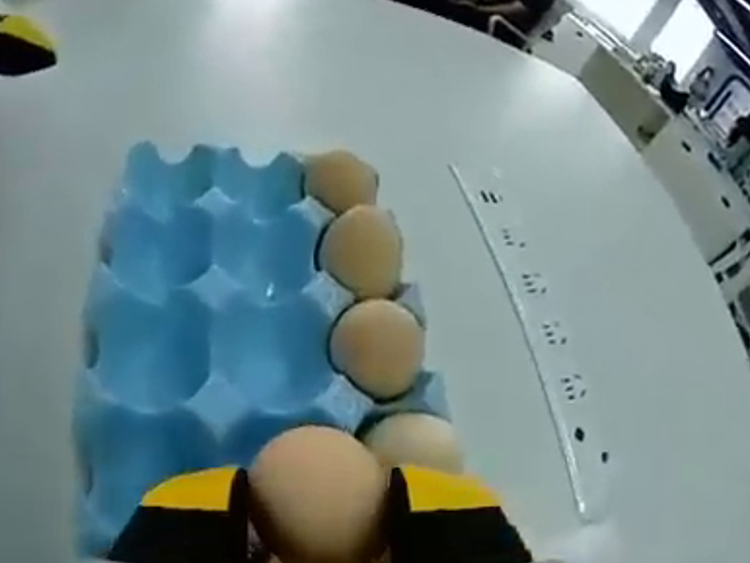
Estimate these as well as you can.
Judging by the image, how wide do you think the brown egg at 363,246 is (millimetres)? 40 millimetres
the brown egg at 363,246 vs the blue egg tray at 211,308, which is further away The brown egg
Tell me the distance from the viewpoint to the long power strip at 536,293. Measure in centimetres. 27.7 centimetres
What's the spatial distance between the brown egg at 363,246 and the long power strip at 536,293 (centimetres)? 17.1 centimetres
